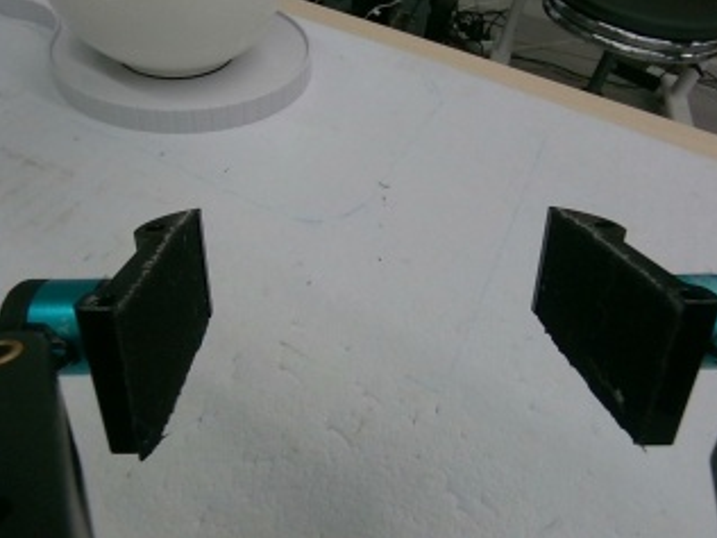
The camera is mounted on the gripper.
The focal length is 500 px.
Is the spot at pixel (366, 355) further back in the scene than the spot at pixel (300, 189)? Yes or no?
no
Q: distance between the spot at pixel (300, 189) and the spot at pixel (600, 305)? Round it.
0.19 meters
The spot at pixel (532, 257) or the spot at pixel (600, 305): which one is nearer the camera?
the spot at pixel (600, 305)
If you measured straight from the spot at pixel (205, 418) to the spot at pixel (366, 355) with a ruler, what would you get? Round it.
0.07 meters
